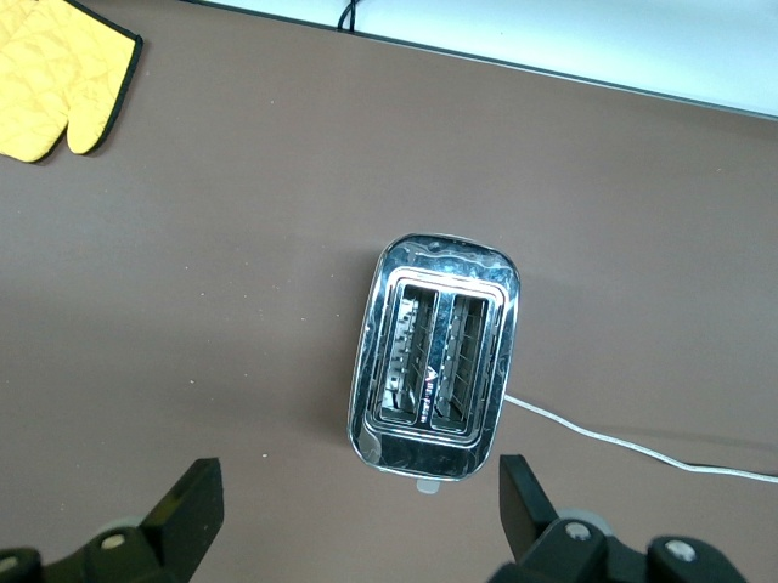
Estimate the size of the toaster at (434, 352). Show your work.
Real size ~ 24.7 cm
Edge pixels: (413, 476), (455, 236)
Size in the image = sqrt((455 - 413)**2 + (476 - 236)**2) = 244 px
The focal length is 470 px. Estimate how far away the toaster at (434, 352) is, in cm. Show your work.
Depth = focal length * real size / size in the image = 470 * 24.7 / 244 = 47.6 cm
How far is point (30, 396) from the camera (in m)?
0.635
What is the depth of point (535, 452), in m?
0.659
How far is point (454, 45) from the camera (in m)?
0.662
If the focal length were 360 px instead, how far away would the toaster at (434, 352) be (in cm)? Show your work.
Depth = focal length * real size / size in the image = 360 * 24.7 / 244 = 36.4 cm
